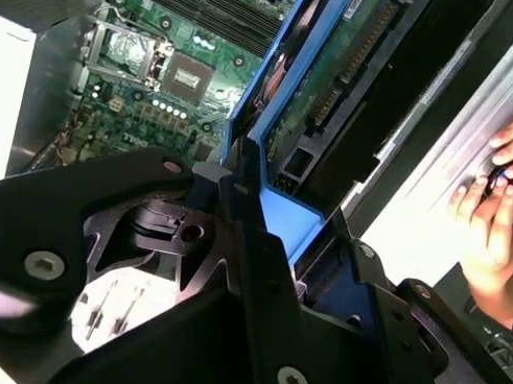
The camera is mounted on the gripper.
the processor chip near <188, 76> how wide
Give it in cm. 4.0
